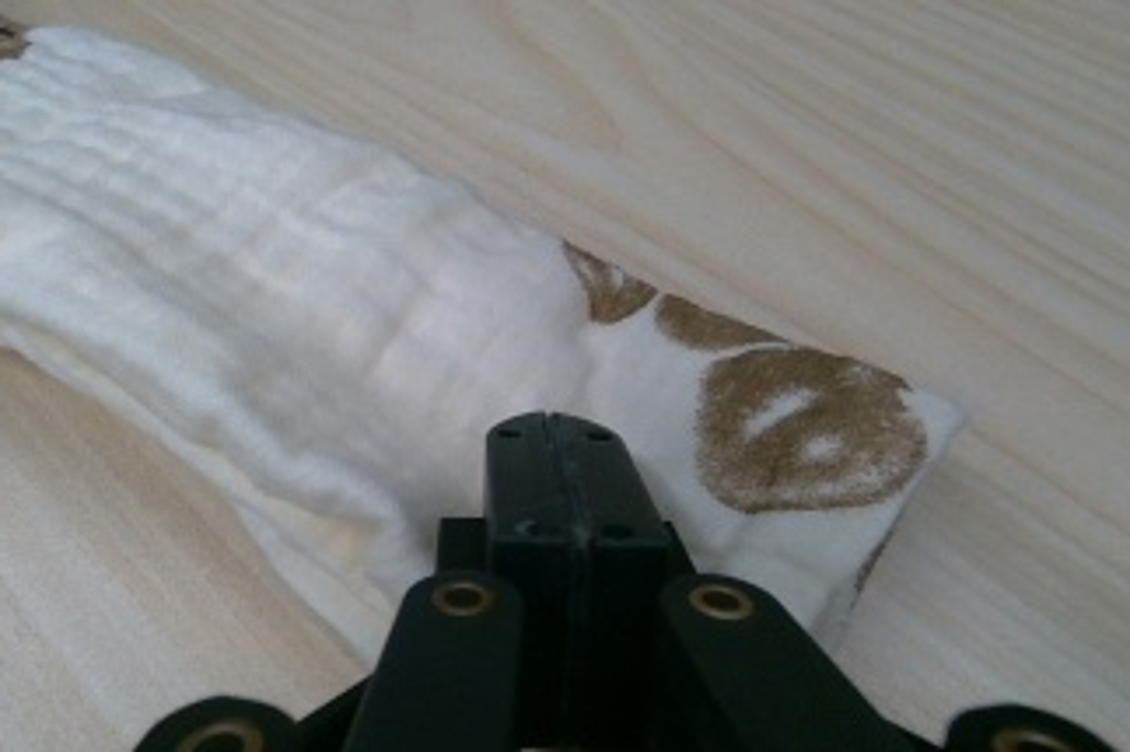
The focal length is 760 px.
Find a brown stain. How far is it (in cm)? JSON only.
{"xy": [823, 456], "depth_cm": 9.4}
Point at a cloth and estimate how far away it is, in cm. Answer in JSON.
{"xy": [33, 190], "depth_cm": 13.3}
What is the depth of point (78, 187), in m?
0.13
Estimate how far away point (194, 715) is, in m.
0.06
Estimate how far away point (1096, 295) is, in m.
0.13
